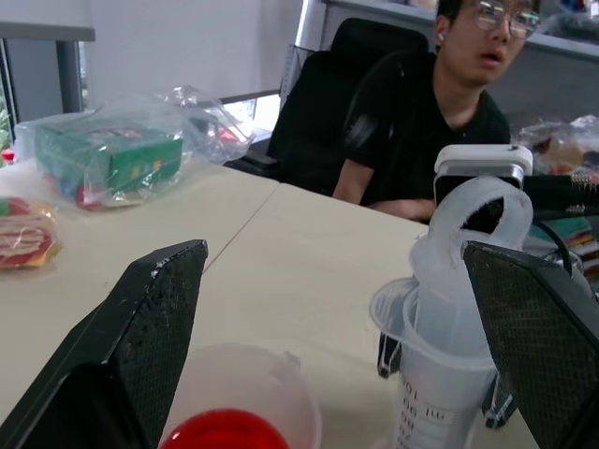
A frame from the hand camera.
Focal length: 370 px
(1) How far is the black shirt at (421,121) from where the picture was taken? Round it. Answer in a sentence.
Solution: The camera sees the black shirt at (421,121) at a depth of 91 cm.
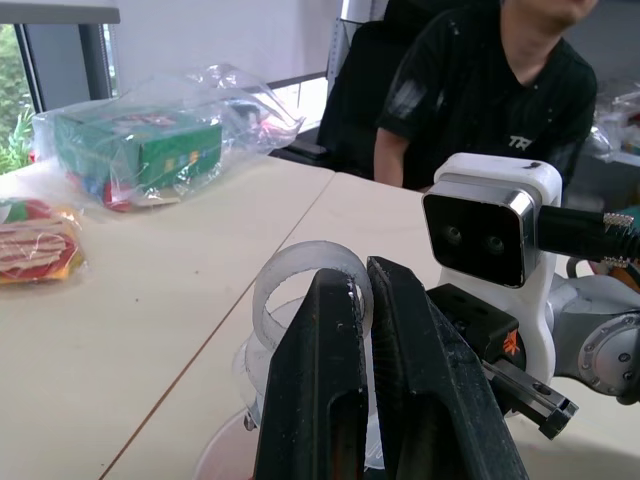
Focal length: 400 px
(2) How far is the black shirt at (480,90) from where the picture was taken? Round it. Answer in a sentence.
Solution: The camera sees the black shirt at (480,90) at a depth of 88 cm.
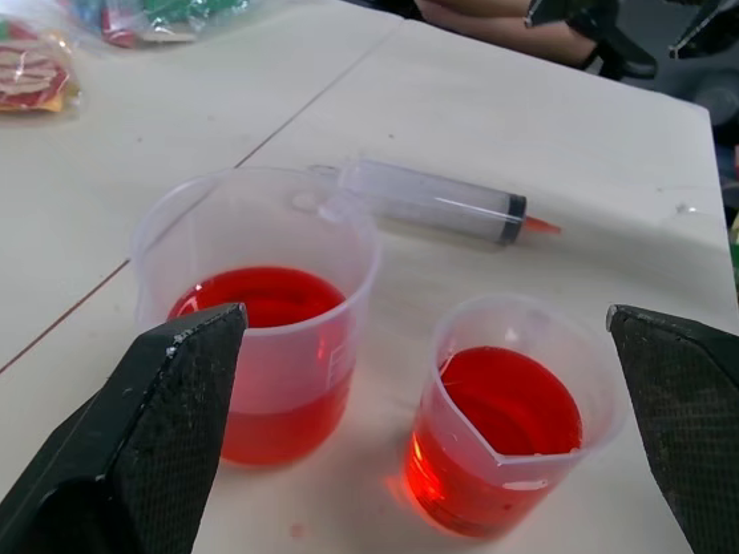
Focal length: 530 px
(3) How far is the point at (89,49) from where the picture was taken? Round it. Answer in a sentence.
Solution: The camera sees the point at (89,49) at a depth of 50 cm.
